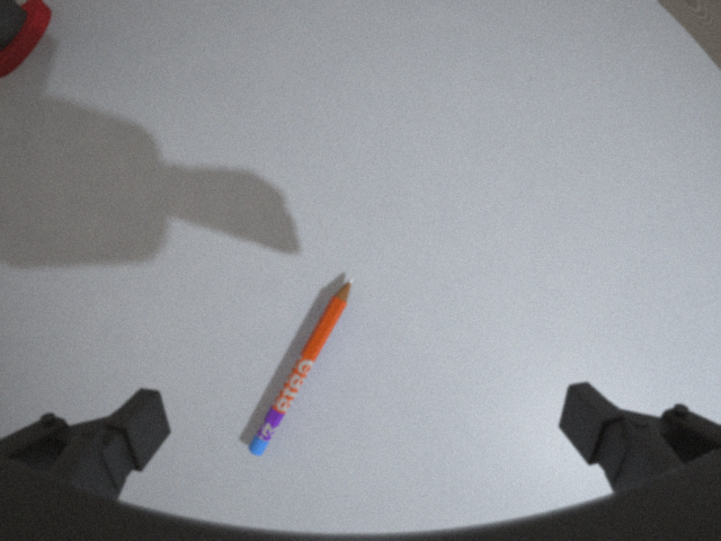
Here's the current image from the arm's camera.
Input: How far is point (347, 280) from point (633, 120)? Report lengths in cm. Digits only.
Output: 23.0
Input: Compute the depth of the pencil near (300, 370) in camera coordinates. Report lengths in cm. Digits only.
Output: 17.1
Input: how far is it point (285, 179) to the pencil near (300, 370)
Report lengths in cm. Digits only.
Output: 9.8
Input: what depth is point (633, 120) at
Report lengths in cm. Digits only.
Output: 19.4
